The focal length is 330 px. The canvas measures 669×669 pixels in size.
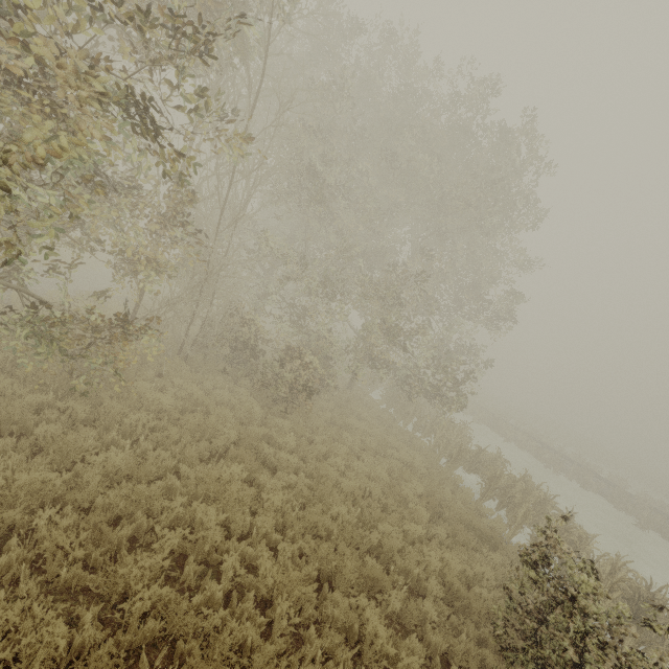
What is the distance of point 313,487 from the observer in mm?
8664

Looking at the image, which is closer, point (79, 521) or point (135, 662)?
point (135, 662)

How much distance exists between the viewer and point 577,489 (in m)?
26.2

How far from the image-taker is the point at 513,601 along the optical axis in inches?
228

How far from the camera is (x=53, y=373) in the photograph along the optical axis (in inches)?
261

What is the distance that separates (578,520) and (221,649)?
21.9 metres

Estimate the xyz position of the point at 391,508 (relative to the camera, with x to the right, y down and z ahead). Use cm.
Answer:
(157, 481, 924)

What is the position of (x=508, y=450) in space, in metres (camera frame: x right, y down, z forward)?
(14.56, 9.66, 27.98)

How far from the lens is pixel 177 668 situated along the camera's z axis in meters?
4.07

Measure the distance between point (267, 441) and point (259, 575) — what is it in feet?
16.1

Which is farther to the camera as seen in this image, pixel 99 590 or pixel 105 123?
pixel 99 590

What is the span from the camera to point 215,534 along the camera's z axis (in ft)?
18.0

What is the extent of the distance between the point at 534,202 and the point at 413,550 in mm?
13164

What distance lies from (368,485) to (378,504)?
2.61ft

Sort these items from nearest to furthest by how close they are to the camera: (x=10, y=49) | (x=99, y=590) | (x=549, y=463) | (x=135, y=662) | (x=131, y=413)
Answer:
(x=10, y=49) < (x=135, y=662) < (x=99, y=590) < (x=131, y=413) < (x=549, y=463)

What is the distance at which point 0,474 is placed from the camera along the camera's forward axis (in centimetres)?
504

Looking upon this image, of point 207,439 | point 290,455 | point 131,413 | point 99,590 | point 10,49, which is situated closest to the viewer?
point 10,49

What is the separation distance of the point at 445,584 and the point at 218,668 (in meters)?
5.20

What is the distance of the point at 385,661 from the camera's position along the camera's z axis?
196 inches

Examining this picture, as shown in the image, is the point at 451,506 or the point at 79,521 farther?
the point at 451,506

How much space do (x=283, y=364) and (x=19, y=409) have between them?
7.45 metres

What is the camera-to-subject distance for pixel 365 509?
834 centimetres

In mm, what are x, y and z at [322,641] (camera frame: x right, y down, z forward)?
(-178, 4547, 4957)
